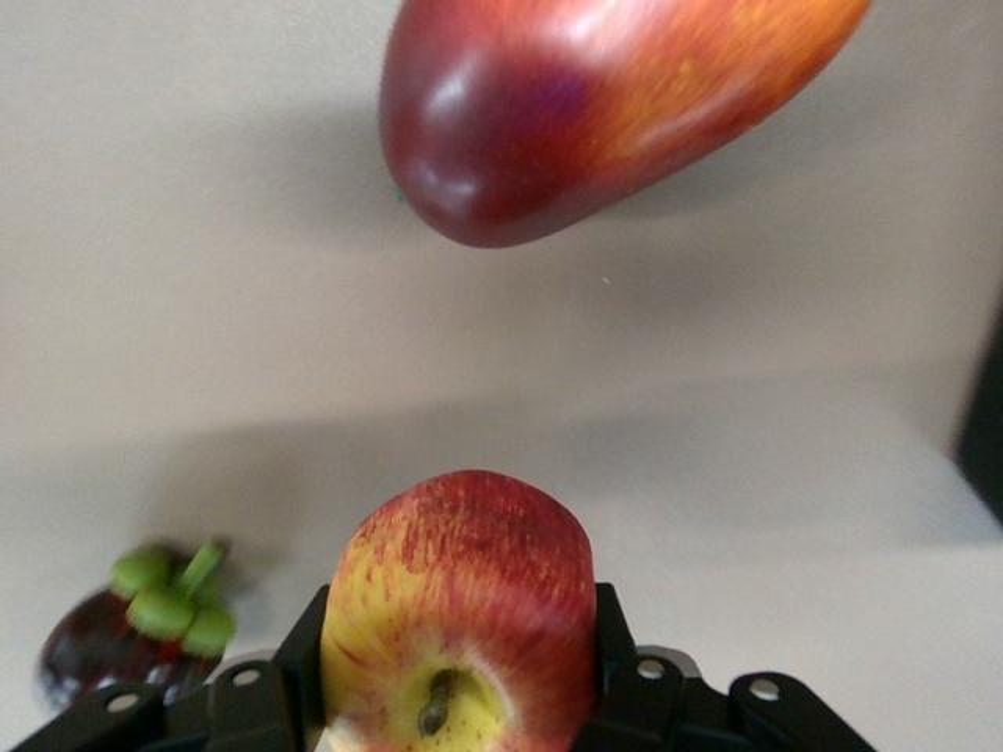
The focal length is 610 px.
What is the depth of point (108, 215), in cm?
17.8
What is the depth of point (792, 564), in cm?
25.0
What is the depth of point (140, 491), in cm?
23.4
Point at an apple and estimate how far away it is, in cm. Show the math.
Position in the image: (458, 638)
Endpoints: (326, 611), (594, 611)
Size in the image = 594 − 326 = 268 px
True size ≈ 5.7 cm
Depth = focal length × true size ÷ size in the image = 610 × 5.7 ÷ 268 = 13.0 cm
